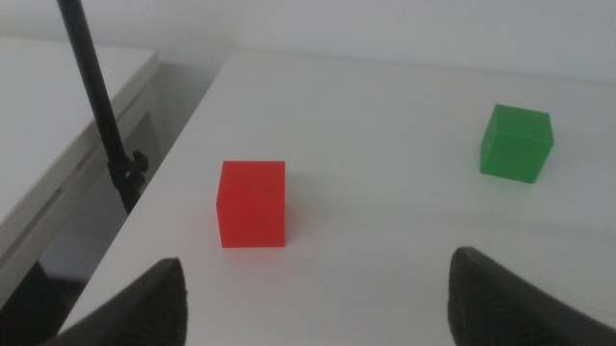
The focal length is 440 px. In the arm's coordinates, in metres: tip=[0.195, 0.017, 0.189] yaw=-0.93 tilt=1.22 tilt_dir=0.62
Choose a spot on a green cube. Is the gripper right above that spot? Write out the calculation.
Green cube: pixel (517, 142)
Where the gripper would land: below the image
Error right in the image ≈ 0.196 m
Error up in the image ≈ 0.249 m
Image right, in the arm's axes = (cos(yaw), sin(yaw)) = (cos(-0.93), sin(-0.93)) = (0.598, -0.802)
Image up, in the arm's axes = (-sin(yaw), cos(yaw)) = (0.802, 0.598)
Move = error right · image right + error up · image up = 0.196 · (0.598, -0.802) + 0.249 · (0.802, 0.598) = (0.317, -0.008) m
Goal = tip + move = (0.195, 0.017) + (0.317, -0.008) = (0.512, 0.009) m
Length of the move = √(0.317² + (-0.008)²) = 0.317 m
Lined up (within 0.02 m)? 0.317 ≥ 0.02, so no
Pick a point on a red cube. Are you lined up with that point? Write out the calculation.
Red cube: pixel (252, 204)
Where the gripper would land: below the image
Error right in the image ≈ -0.038 m
Error up in the image ≈ 0.155 m
Image right, in the arm's axes = (cos(yaw), sin(yaw)) = (cos(-0.93), sin(-0.93)) = (0.598, -0.802)
Image up, in the arm's axes = (-sin(yaw), cos(yaw)) = (0.802, 0.598)
Move = error right · image right + error up · image up = -0.038 · (0.598, -0.802) + 0.155 · (0.802, 0.598) = (0.102, 0.123) m
Goal = tip + move = (0.195, 0.017) + (0.102, 0.123) = (0.297, 0.140) m
Length of the move = √(0.102² + 0.123²) = 0.160 m
Lined up (within 0.02 m)? 0.160 ≥ 0.02, so no
